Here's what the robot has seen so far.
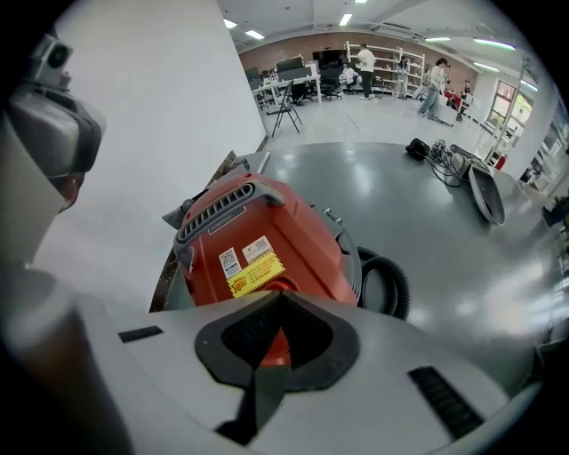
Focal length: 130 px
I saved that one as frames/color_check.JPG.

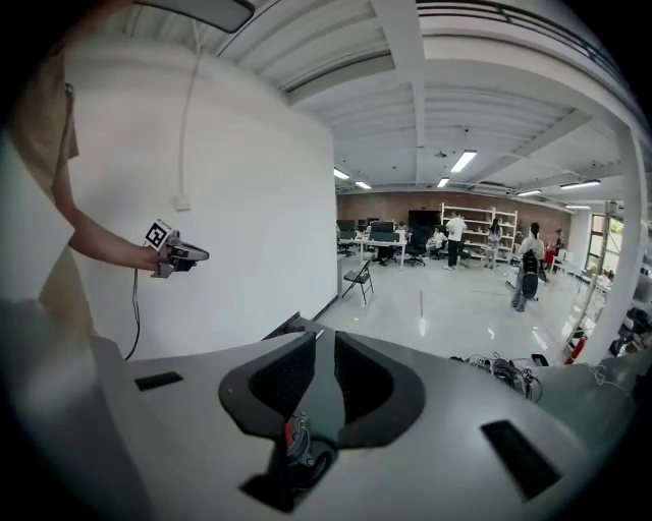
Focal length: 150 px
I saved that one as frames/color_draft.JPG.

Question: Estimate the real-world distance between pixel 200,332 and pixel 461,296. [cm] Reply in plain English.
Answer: About 397.8cm apart.

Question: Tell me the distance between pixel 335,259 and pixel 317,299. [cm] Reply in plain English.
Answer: Straight line: 73.8cm.

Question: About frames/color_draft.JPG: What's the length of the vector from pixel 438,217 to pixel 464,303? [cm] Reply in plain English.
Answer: 374.8cm or so.

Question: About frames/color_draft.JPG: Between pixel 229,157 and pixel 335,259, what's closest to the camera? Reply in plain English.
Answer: pixel 229,157

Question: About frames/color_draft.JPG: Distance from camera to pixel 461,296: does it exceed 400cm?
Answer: No.

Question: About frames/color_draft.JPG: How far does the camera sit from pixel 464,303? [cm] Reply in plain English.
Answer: 223.5cm, roughly.

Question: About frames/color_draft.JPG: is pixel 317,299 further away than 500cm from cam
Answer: No.

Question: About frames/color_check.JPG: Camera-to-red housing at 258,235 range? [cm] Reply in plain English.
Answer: Depth: 15.3cm.

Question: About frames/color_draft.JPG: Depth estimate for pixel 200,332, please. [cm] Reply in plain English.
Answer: 84.6cm from the camera.

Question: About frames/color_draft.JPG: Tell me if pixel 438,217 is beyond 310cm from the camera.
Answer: Yes.

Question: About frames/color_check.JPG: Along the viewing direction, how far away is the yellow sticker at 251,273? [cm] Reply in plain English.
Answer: Estimated at 13.6cm.

